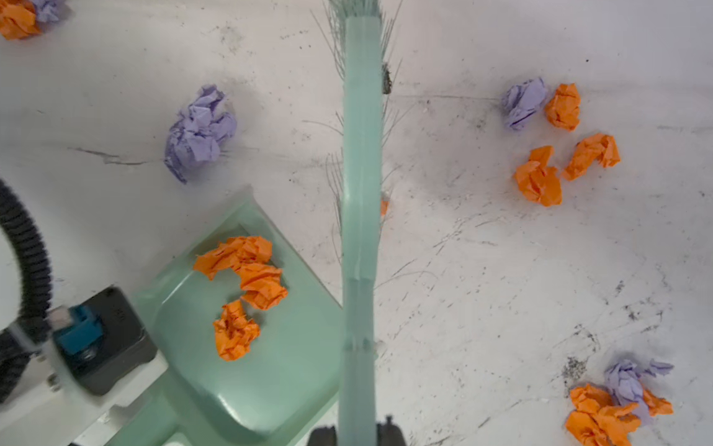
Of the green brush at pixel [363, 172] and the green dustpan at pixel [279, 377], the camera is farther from the green dustpan.
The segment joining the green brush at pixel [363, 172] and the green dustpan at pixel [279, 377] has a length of 9.7 inches.
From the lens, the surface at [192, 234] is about 12.3 inches away.
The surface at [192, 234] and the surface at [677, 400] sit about 14.8 inches from each other.
